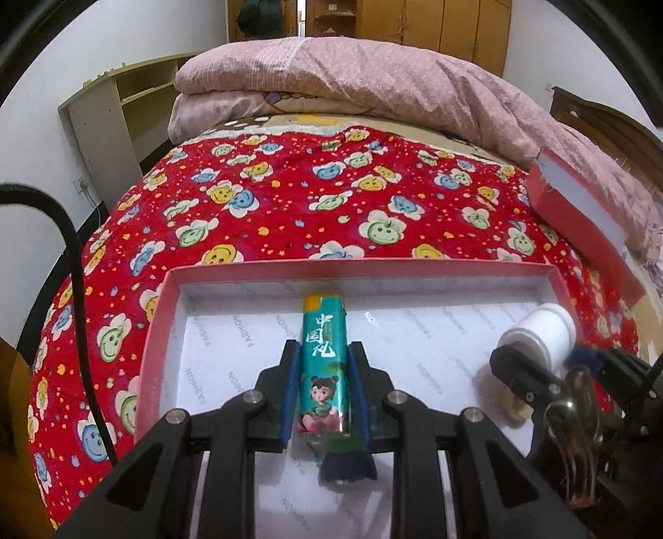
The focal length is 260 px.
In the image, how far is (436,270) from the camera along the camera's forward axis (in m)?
0.141

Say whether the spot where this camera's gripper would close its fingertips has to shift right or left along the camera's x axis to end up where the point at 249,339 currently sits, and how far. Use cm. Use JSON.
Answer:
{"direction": "left", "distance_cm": 4.1}

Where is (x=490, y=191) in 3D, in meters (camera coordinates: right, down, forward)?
(0.239, -0.130, 0.283)

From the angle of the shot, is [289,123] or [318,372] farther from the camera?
[289,123]

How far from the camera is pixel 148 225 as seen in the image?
0.208 m

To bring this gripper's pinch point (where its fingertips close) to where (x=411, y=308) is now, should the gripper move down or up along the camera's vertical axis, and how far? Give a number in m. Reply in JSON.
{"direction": "up", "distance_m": 0.019}

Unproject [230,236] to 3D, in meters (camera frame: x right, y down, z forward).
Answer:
(-0.073, -0.038, 0.195)

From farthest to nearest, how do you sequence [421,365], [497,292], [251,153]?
[251,153], [497,292], [421,365]

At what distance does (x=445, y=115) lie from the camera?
0.428 m

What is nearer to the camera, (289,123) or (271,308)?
(271,308)

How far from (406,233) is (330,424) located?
0.155 m

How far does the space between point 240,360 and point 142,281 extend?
105mm

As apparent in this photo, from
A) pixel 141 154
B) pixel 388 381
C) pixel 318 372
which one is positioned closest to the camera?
pixel 388 381

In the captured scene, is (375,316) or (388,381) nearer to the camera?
(388,381)

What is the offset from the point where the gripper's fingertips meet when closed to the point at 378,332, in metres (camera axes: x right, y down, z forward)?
(0.034, -0.006, 0.015)

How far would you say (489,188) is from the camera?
0.285m

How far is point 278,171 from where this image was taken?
26.5cm

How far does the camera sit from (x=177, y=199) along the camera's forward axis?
9.33 inches

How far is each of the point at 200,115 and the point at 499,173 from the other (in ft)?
2.131

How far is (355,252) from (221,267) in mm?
96

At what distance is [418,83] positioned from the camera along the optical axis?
1.353 feet

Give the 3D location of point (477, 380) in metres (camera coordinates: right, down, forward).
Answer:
(0.098, 0.060, 0.128)

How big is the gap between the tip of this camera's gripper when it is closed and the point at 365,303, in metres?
0.042

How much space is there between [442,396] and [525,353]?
54mm

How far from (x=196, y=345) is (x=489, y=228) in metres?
0.283

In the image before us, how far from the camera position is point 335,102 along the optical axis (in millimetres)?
457

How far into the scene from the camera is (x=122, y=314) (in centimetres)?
14.3
